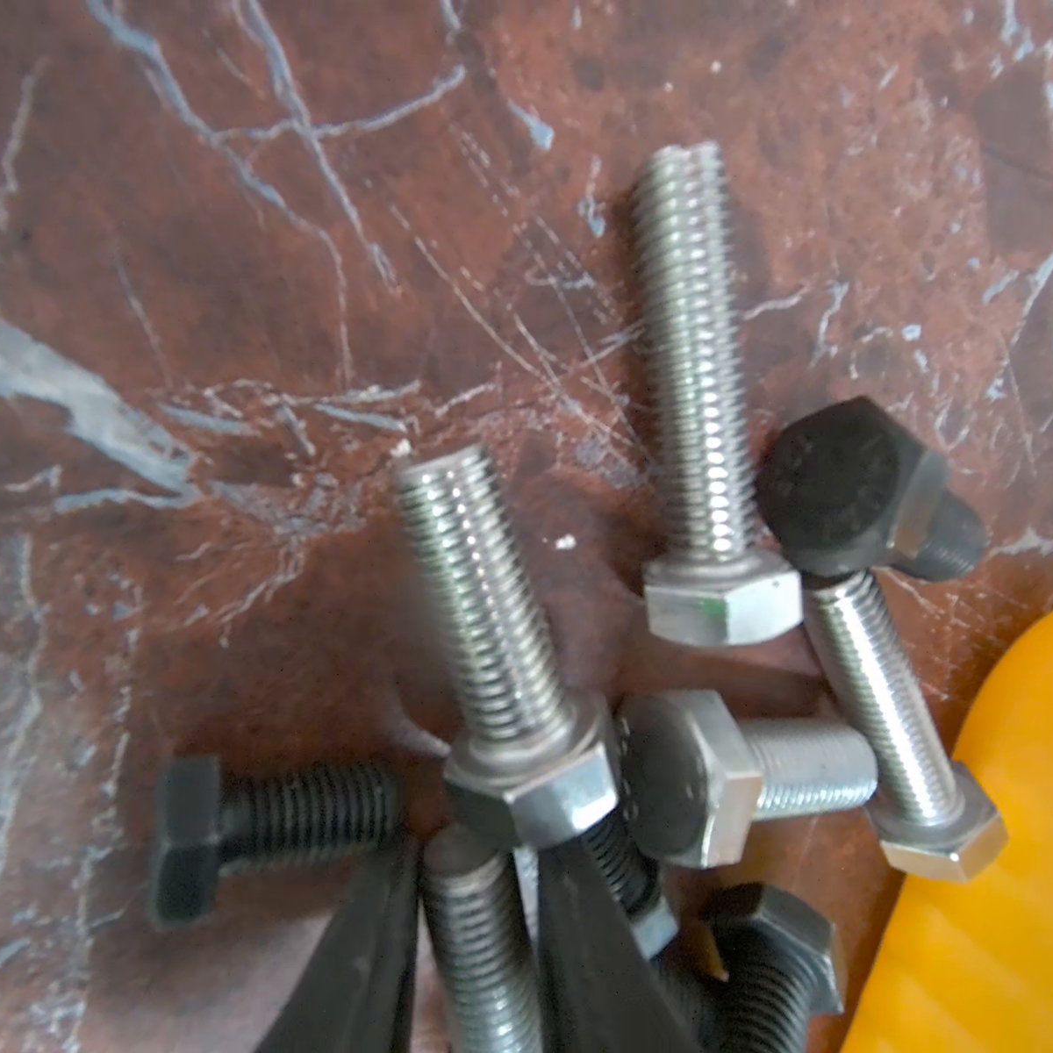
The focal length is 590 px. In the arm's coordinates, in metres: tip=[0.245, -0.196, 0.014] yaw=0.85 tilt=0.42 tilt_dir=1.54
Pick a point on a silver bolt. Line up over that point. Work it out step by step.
Silver bolt: pixel (485, 989)
Spot straight below the gripper: (477, 859)
Offset right in the picture ≈ -0.002 m
Offset up in the picture ≈ -0.013 m
Picture right, in the arm's axes = (cos(yaw), sin(yaw)) = (cos(0.85), sin(0.85)) = (0.660, 0.751)
Picture up, in the arm's axes = (-sin(yaw), cos(yaw)) = (-0.751, 0.660)
Move = offset right · picture right + offset up · picture up = -0.002 · (0.660, 0.751) + (-0.013) · (-0.751, 0.660) = (0.008, -0.010) m
Goal = tip + move = (0.245, -0.196) + (0.008, -0.010) = (0.253, -0.206) m
Distance to move = √(0.008² + (-0.010)²) = 0.013 m
Lined up before the move (within 0.02 m)? 0.013 < 0.02, so yes
